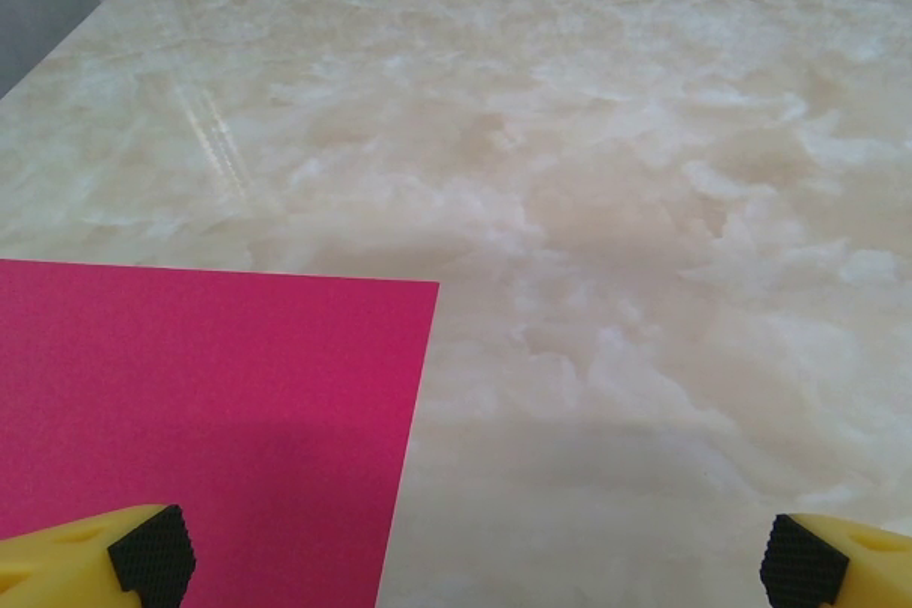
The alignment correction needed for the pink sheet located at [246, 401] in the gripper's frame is 0.068 meters to the left and 0.025 meters down.
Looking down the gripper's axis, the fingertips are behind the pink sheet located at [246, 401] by 0.077 meters.
